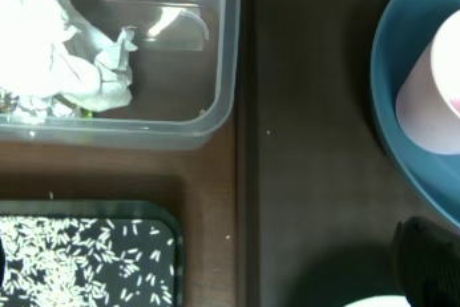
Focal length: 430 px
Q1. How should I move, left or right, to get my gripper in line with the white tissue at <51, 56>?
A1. left

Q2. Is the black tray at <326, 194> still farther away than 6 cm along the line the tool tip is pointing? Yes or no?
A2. yes

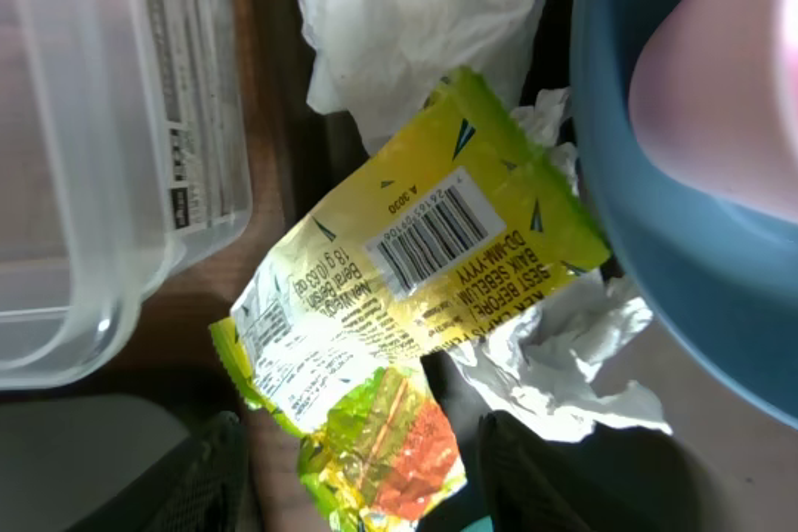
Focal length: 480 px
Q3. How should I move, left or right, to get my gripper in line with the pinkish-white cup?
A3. right

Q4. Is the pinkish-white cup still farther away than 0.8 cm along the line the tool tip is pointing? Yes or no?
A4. yes

